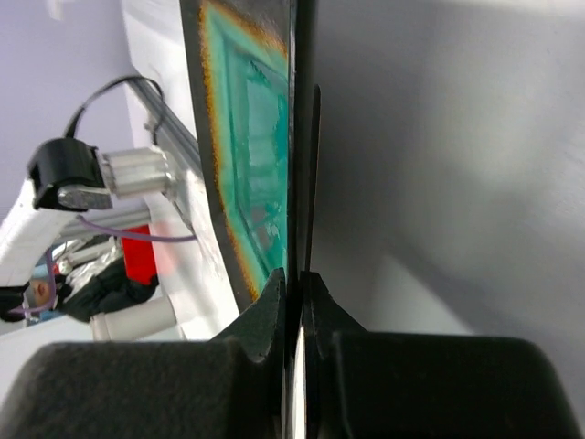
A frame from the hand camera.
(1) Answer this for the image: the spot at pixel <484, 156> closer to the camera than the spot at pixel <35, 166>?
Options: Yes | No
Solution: Yes
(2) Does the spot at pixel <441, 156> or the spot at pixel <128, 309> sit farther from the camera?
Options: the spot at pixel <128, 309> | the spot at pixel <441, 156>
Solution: the spot at pixel <128, 309>
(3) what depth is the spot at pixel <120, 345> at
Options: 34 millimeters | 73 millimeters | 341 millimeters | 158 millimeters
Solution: 34 millimeters
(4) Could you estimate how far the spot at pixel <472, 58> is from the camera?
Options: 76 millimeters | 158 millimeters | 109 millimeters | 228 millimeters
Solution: 109 millimeters
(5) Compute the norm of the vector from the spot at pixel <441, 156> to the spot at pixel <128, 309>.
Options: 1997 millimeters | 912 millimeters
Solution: 912 millimeters
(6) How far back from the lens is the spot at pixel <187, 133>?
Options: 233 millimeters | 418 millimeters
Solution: 418 millimeters
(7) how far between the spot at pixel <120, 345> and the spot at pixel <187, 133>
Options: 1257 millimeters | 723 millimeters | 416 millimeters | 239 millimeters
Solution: 416 millimeters
